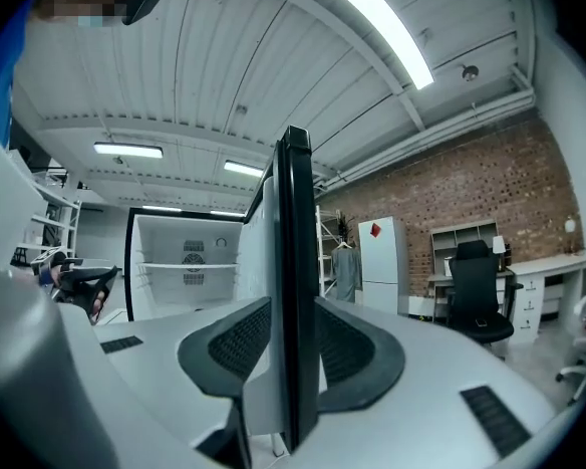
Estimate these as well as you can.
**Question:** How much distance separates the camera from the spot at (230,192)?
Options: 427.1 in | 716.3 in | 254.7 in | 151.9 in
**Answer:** 151.9 in

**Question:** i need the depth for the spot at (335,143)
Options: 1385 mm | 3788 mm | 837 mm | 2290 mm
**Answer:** 2290 mm

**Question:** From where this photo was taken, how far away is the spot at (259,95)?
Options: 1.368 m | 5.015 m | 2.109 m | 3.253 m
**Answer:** 1.368 m

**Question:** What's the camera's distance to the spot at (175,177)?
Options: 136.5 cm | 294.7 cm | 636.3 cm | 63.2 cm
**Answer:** 294.7 cm

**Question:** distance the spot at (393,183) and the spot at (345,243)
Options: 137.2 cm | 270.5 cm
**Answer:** 137.2 cm

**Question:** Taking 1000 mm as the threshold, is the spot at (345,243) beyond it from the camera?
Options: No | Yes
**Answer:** Yes

